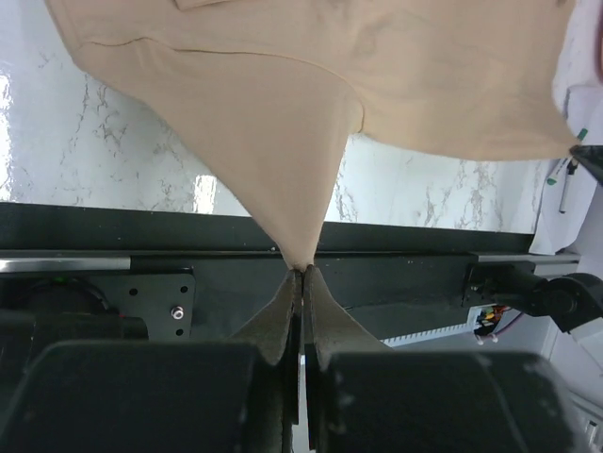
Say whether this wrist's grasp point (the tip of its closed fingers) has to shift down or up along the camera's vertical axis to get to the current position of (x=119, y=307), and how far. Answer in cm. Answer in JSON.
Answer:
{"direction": "down", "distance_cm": 4.4}

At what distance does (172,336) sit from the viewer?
0.320 meters

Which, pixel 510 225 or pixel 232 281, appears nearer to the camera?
pixel 232 281

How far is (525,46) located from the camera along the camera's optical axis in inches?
19.53

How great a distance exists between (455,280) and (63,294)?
487 millimetres

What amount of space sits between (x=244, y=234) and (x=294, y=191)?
0.066 metres

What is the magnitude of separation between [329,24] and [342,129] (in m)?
0.093

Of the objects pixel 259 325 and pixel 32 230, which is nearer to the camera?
pixel 259 325

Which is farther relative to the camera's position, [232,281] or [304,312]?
[232,281]

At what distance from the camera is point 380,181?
1.375ft

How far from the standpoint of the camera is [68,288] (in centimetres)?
25.4

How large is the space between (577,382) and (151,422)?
3.156 feet

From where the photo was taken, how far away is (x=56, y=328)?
0.170 m

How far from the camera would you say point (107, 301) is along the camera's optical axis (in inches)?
11.04

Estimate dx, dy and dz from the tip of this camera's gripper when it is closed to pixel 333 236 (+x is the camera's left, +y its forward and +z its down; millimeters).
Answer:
(-30, 254, -9)

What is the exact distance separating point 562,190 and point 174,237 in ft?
2.201

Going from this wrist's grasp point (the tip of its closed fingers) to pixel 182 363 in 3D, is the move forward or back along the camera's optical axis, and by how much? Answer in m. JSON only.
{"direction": "back", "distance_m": 0.116}

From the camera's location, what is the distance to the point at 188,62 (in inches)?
10.90

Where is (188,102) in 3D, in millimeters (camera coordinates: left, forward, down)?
(91, 282, -96)

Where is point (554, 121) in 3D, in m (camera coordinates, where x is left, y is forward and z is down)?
(-0.367, 0.542, -0.158)

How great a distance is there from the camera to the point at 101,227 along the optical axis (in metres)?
0.279

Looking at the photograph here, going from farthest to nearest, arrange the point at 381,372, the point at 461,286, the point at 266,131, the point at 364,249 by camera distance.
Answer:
1. the point at 461,286
2. the point at 364,249
3. the point at 266,131
4. the point at 381,372

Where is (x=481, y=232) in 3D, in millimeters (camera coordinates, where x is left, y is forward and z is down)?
(-267, 560, 7)

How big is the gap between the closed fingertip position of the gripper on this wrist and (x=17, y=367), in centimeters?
12.5

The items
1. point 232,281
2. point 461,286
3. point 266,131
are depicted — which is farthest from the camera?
point 461,286

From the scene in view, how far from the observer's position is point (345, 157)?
0.384m

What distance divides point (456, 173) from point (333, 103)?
0.238 m
